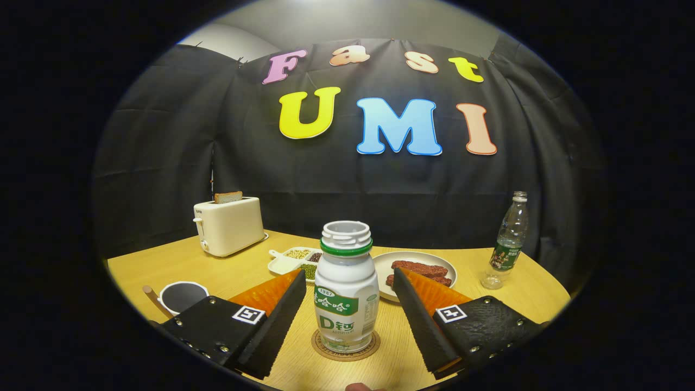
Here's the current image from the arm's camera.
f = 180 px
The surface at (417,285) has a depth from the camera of 0.11 meters.
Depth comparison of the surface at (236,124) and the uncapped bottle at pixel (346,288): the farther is the surface at (236,124).
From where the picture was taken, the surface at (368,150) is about 0.67 meters away.
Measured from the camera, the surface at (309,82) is 0.70 meters away.
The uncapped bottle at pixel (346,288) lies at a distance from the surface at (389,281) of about 0.24 meters.
